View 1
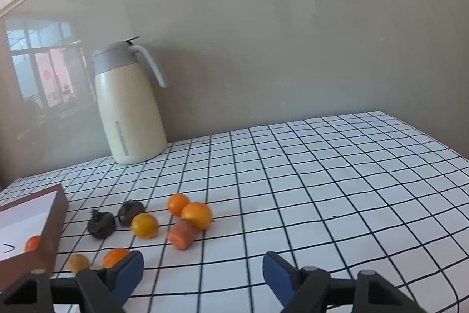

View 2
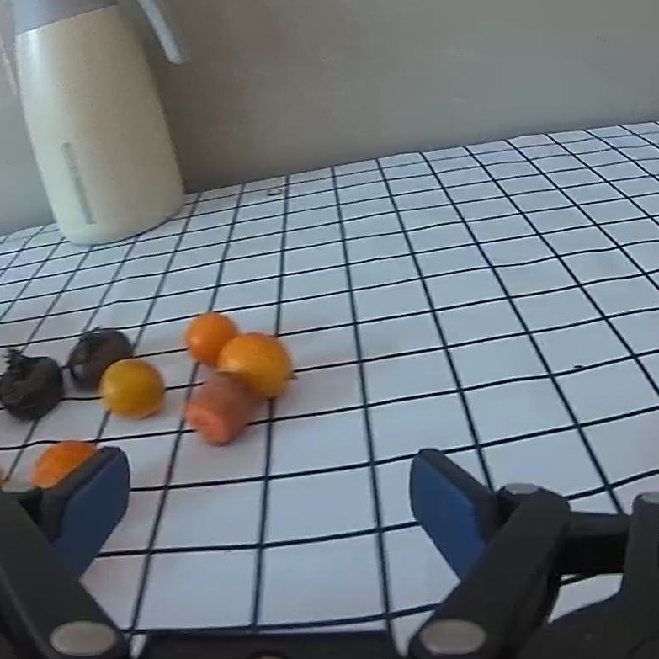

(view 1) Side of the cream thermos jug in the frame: left.
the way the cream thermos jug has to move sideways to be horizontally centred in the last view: right.
